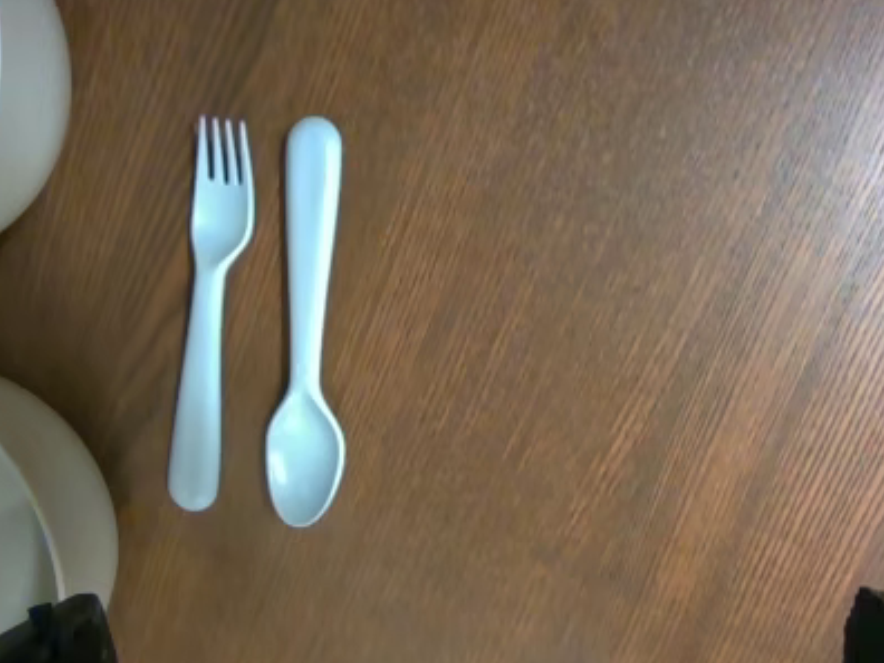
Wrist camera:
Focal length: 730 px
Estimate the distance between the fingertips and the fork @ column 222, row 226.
Around 23.6 centimeters

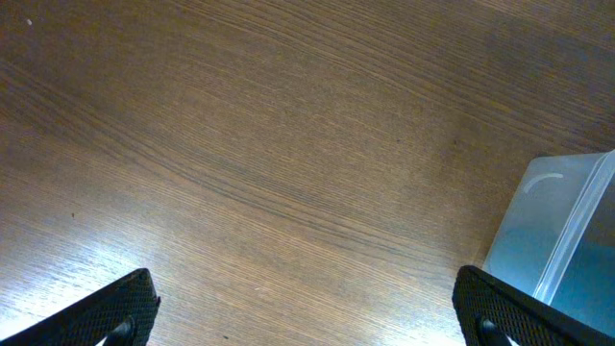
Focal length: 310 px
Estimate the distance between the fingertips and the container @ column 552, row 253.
Around 20.3 centimeters

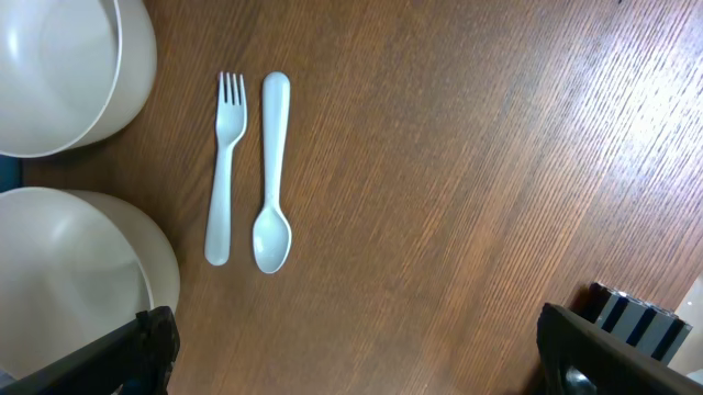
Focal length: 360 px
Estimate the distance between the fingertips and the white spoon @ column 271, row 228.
Around 21.0 centimeters

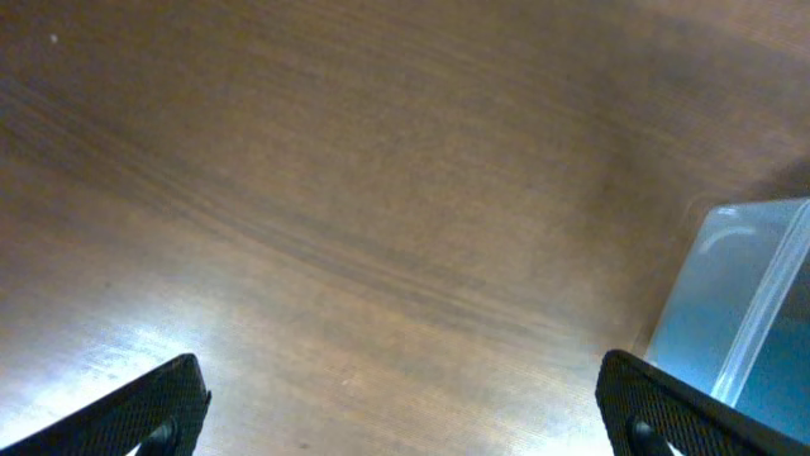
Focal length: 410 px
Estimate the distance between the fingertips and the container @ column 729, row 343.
Around 20.1 centimeters

